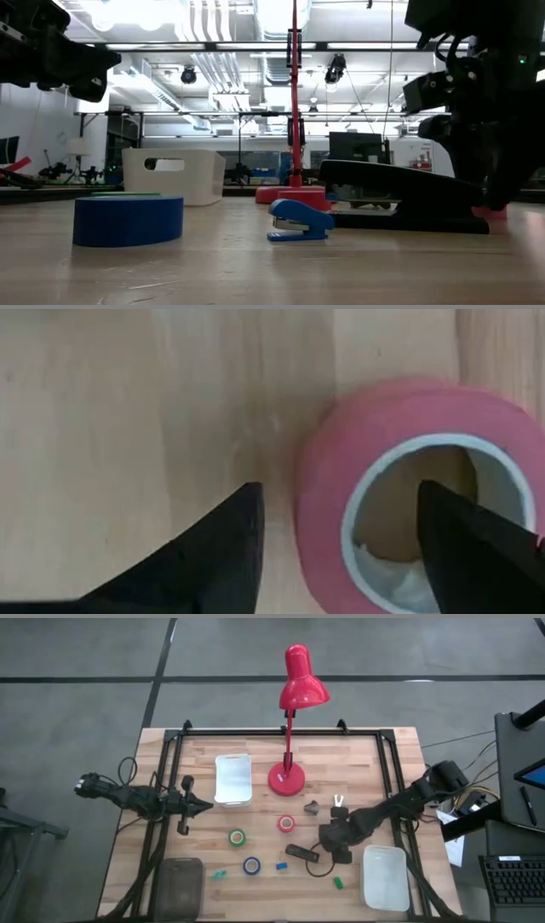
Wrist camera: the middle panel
> Teleop check: in the wrist view, should I jog up or down to line up with the pink-red tape roll at 333,502, and how far?
0.5 cm up
> How far must I translate sideways so my jaws align with the pink-red tape roll at 333,502?
0.4 cm left
> Depth to the pink-red tape roll at 333,502, please.
a: 6.6 cm
b: 10.2 cm
c: 15.5 cm
d: 23.8 cm
b
